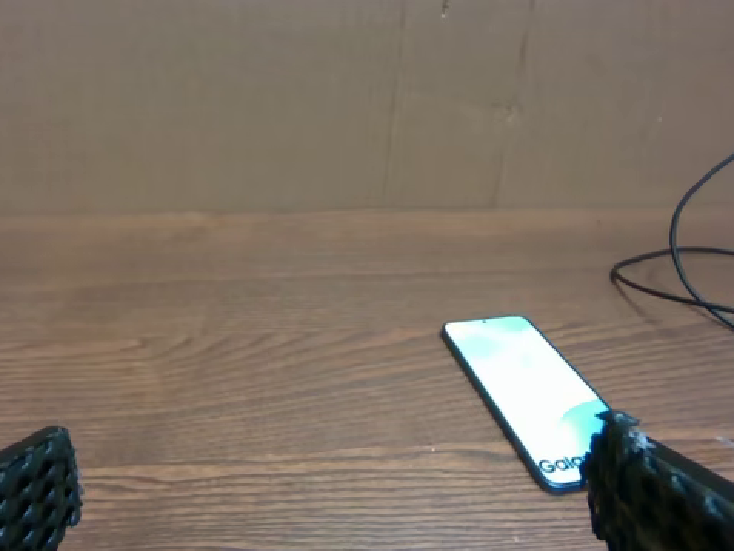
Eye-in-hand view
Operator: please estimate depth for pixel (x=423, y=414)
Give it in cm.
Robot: 33.5 cm.
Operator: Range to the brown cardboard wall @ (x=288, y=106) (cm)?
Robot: 55.7 cm.
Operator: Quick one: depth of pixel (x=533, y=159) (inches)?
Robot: 25.5 in.
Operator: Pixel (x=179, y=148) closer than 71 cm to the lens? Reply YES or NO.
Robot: YES.
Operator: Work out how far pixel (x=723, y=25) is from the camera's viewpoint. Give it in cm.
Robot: 61.4 cm.
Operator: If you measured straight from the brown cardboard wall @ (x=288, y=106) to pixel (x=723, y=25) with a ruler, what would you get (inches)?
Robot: 20.1 in.
